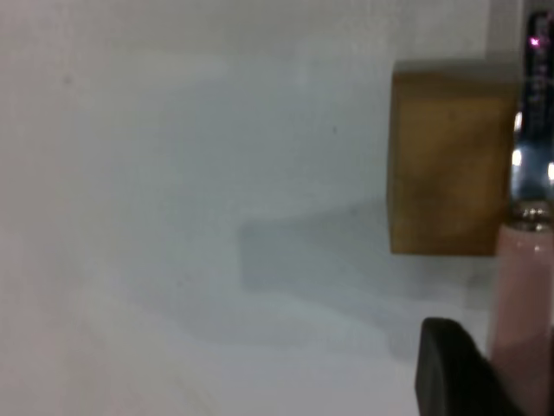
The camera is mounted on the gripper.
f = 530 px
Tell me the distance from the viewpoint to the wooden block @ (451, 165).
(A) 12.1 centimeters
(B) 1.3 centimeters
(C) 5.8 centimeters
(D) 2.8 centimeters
(A) 12.1 centimeters
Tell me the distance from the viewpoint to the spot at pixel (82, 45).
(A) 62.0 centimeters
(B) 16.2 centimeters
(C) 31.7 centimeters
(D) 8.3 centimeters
(B) 16.2 centimeters
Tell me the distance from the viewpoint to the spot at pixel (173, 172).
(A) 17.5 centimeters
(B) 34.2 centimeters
(A) 17.5 centimeters
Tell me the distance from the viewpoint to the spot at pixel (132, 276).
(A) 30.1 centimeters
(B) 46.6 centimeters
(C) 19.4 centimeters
(C) 19.4 centimeters
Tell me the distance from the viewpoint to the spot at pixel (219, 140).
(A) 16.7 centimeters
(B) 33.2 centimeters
(A) 16.7 centimeters
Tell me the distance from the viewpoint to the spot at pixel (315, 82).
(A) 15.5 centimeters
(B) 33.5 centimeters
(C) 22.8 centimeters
(A) 15.5 centimeters
